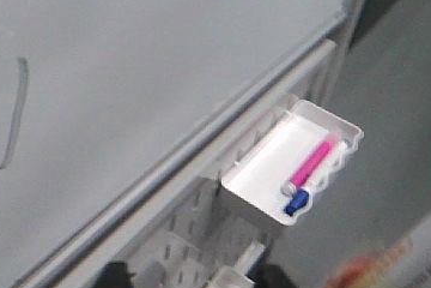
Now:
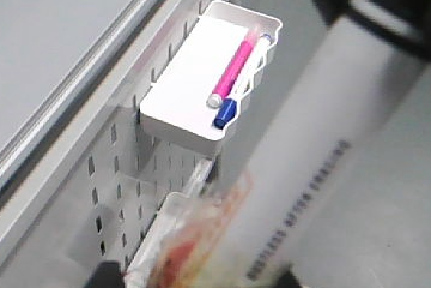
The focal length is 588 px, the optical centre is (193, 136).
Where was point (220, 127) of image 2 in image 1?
[290, 214]
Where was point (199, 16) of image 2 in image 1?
[286, 111]
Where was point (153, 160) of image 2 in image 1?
[219, 232]
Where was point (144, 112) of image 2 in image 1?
[225, 186]
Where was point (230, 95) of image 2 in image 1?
[304, 187]
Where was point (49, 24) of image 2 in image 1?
[179, 100]
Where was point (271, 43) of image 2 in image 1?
[348, 148]
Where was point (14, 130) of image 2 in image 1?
[133, 179]
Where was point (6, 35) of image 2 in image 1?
[150, 104]
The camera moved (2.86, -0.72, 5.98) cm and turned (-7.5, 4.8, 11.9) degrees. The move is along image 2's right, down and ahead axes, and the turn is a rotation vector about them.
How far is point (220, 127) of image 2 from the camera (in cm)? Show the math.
Same point in image 1: (290, 214)
Lens distortion: small
Corrected for the turn = (290, 214) rotated by (7.5, -4.8, -11.9) degrees = (246, 120)
Disparity in x = 246 - 220 = 26 px
Pixels from centre = 246 - 193 = 53 px
Depth = (focal length · move right - pixels from centre · move ahead) / disparity = (588 · 2.86 - 53 · 5.98) / 26 = (1681.68 - 316.94) / 26 = 1364.74 / 26 = 52.5 cm
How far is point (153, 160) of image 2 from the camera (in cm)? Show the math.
Same point in image 1: (219, 232)
Lens distortion: small
Corrected for the turn = (219, 232) rotated by (7.5, -4.8, -11.9) degrees = (181, 152)
Disparity in x = 181 - 153 = 28 px
Pixels from centre = 181 - 193 = -12 px
Depth = (focal length · move right - pixels from centre · move ahead) / disparity = (588 · 2.86 - (-12) · 5.98) / 28 = (1681.68 - (-71.76)) / 28 = 1753.44 / 28 = 62.6 cm
